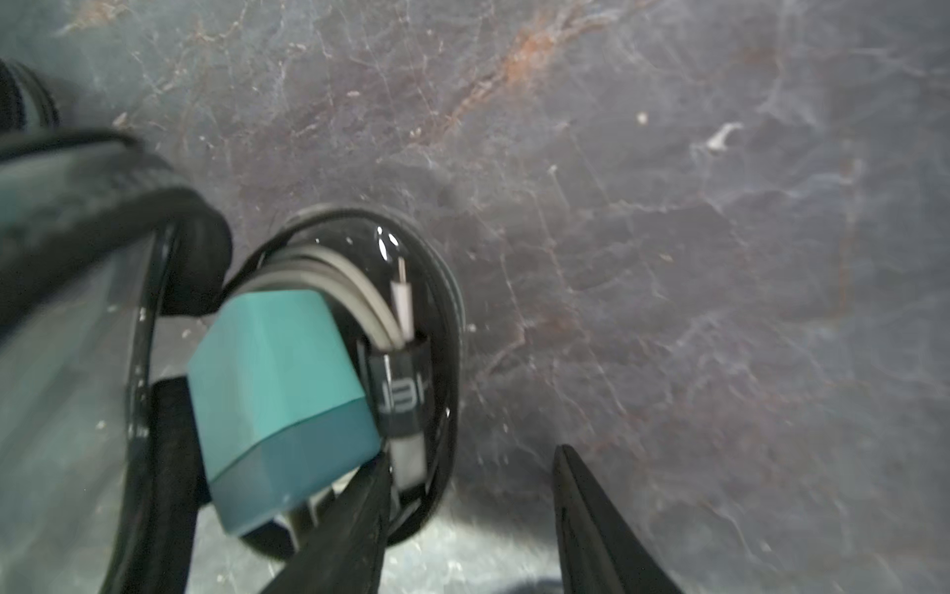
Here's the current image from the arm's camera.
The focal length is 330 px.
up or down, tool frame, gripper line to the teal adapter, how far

3.1 centimetres up.

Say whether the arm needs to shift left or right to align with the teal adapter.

Left.

